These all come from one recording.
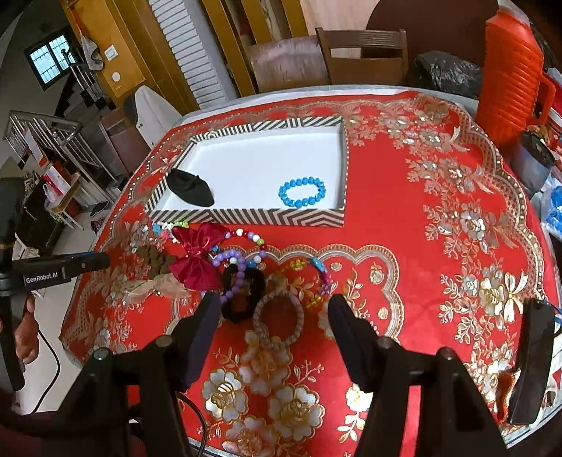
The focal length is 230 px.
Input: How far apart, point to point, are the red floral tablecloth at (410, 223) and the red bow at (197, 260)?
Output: 0.278 m
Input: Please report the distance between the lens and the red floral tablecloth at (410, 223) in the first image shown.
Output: 0.258 m
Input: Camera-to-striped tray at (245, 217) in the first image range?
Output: 0.298 m
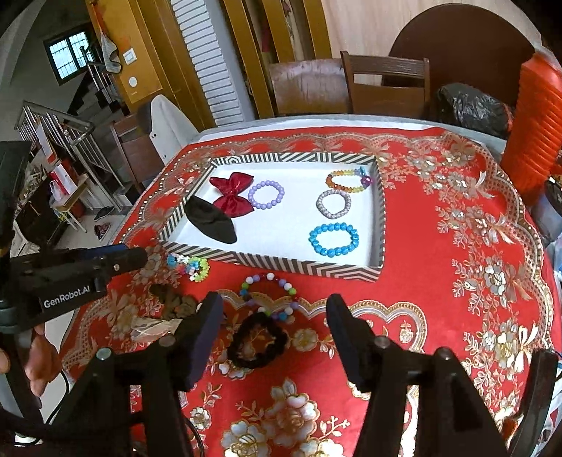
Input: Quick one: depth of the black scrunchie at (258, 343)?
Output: 0.231 m
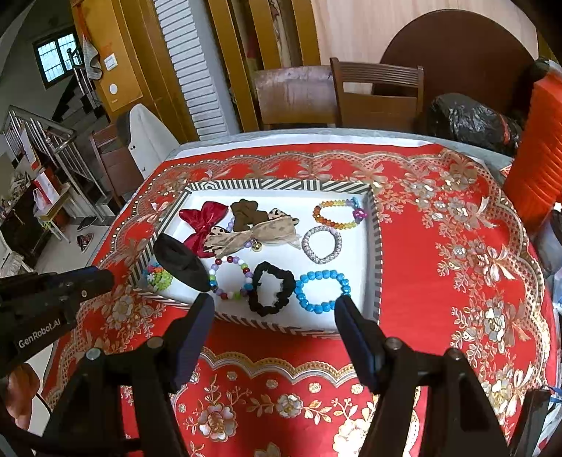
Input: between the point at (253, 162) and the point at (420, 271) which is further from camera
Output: the point at (253, 162)
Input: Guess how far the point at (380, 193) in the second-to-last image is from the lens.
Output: 0.311 m
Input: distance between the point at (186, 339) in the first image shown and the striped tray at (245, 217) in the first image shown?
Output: 0.230 m
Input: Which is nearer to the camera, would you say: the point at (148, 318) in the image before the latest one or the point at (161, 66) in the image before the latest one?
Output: the point at (148, 318) in the image before the latest one
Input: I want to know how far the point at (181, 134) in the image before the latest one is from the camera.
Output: 0.931 m
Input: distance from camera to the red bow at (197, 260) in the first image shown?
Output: 0.267 m
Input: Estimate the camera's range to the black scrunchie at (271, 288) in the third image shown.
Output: 0.273 m
